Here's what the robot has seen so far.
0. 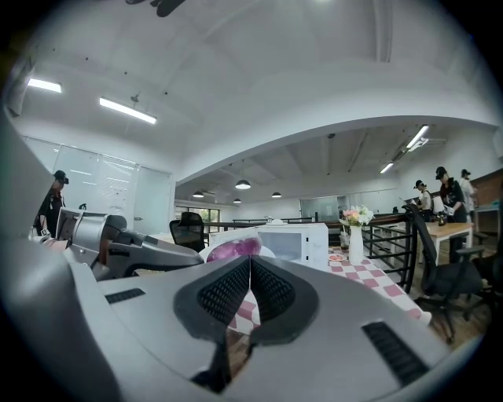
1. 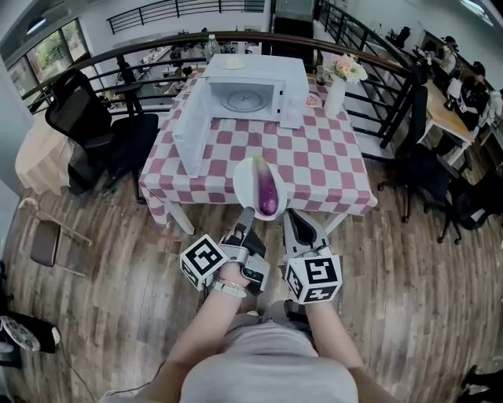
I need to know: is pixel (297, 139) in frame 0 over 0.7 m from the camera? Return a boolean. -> True
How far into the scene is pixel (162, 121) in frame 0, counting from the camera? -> 2.38 m.
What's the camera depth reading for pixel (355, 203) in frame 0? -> 4.29 m.
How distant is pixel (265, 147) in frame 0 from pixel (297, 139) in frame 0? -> 0.49 m.
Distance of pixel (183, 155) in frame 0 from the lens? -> 3.22 m.
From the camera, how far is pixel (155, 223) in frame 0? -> 2.55 m.
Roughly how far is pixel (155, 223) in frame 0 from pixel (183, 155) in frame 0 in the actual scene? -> 2.14 m.
